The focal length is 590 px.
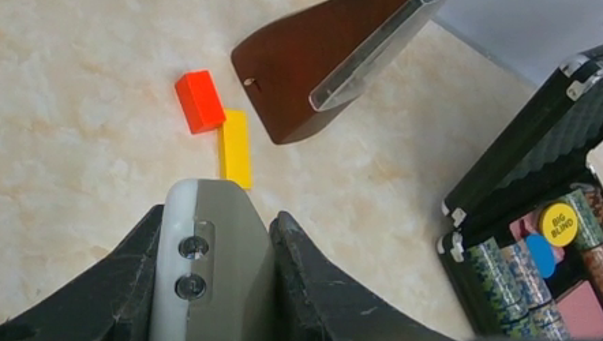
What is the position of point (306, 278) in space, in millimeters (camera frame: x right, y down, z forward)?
(0, 18, 99)

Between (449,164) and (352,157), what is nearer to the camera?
(352,157)

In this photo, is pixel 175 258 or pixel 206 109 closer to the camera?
pixel 175 258

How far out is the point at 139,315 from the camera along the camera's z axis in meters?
0.086

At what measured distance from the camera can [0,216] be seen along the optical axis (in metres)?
0.409

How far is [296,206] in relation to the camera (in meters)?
0.568

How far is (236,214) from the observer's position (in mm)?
107

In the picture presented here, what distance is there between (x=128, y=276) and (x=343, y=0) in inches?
16.35

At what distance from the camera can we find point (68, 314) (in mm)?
79

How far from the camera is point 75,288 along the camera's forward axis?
91 mm

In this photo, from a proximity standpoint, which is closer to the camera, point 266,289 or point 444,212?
point 266,289

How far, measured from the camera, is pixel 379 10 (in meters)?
0.460

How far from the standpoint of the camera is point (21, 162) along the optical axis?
429mm

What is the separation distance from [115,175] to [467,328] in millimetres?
401

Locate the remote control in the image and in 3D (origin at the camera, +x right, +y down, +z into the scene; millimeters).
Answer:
(218, 287), at (-14, 19, 97)

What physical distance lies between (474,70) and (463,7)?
8.5 cm

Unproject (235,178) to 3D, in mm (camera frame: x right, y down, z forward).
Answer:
(-60, 6, 523)

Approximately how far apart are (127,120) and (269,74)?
5.48 inches
